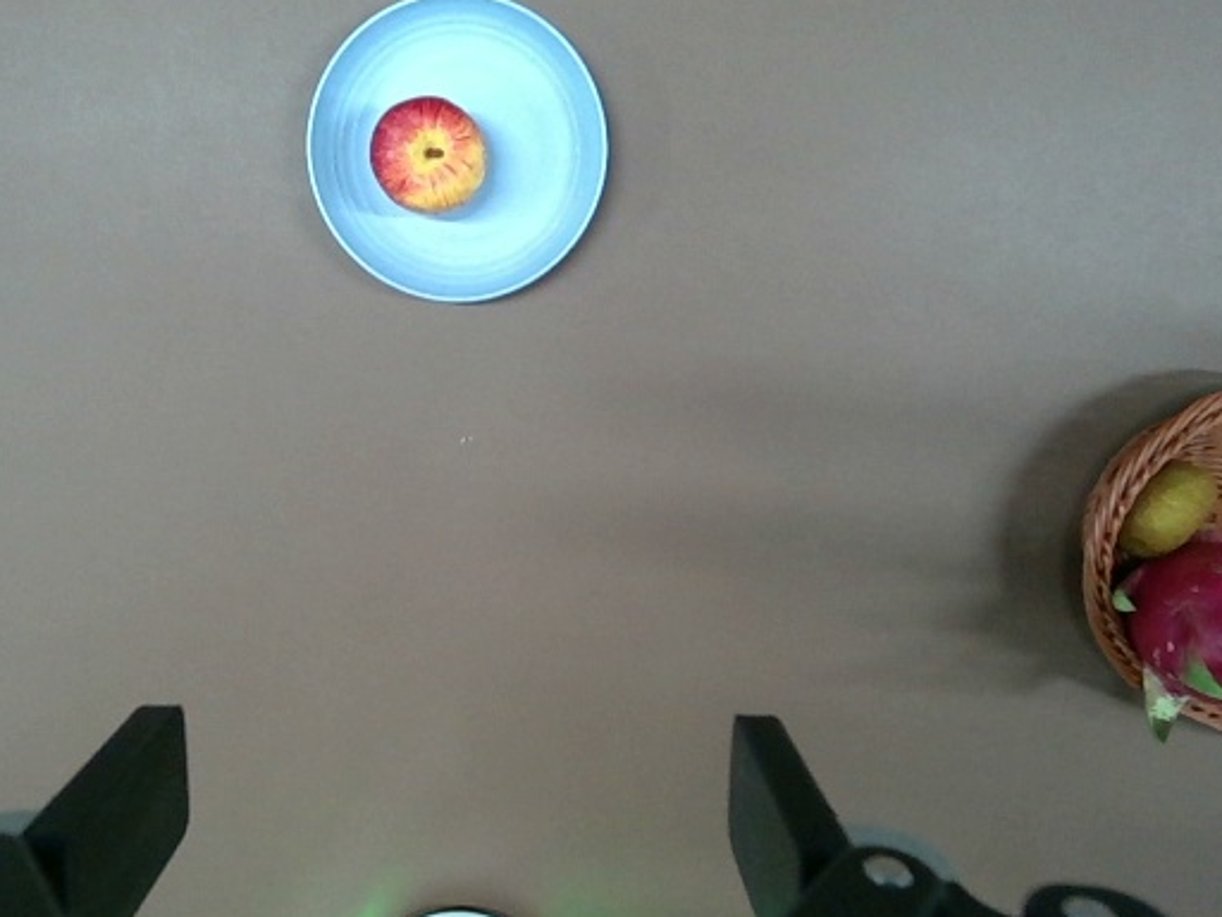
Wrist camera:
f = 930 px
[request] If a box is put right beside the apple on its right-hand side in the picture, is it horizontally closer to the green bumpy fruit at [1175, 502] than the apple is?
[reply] yes
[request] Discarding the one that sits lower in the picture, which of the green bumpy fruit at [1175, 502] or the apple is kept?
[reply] the apple
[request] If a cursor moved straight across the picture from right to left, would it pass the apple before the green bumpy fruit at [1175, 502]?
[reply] no
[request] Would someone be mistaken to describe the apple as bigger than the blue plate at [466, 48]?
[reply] yes
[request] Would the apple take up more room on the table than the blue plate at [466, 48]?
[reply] no
